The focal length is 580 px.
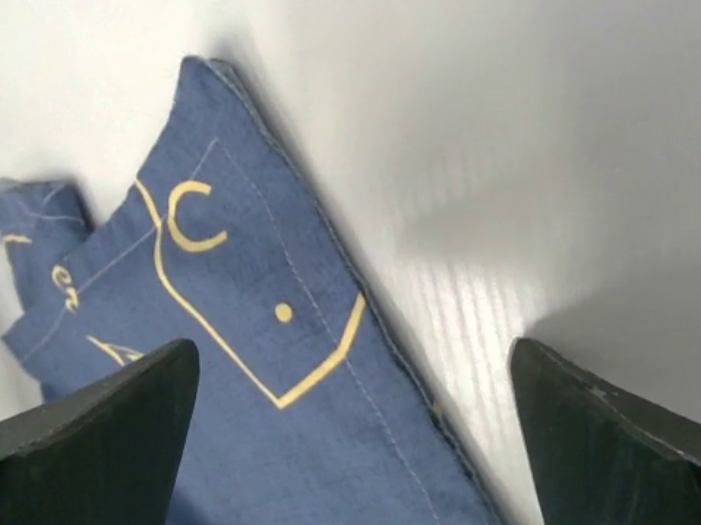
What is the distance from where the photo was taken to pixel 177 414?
13.1cm

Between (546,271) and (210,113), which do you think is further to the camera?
(210,113)

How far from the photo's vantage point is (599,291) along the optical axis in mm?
126

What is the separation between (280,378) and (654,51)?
0.162 m

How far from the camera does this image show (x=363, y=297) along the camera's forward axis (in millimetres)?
174

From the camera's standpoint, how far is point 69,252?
0.296 m

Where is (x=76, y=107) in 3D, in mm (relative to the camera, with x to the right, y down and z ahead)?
(-122, -69, 257)

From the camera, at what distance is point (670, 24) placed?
102 millimetres

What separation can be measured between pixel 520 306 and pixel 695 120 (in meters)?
0.057

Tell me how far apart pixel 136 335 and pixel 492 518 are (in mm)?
187

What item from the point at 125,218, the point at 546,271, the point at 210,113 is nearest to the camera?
the point at 546,271

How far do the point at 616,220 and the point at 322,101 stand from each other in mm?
86

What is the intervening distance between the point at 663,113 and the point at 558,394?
0.058m

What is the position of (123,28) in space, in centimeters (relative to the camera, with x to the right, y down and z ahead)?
(-8.5, -8.8, 21.7)

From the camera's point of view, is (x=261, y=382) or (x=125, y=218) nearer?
(x=261, y=382)

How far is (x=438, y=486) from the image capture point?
17.7 centimetres

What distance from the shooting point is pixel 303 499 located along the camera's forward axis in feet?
0.764

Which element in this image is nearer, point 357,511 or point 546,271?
point 546,271

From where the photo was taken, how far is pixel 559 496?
0.112 metres

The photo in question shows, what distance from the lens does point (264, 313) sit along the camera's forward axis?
0.692 feet

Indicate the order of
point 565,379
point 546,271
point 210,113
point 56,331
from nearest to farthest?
1. point 565,379
2. point 546,271
3. point 210,113
4. point 56,331

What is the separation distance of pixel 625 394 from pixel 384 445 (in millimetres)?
102

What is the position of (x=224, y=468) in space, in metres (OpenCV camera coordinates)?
(-0.059, 0.097, 0.268)
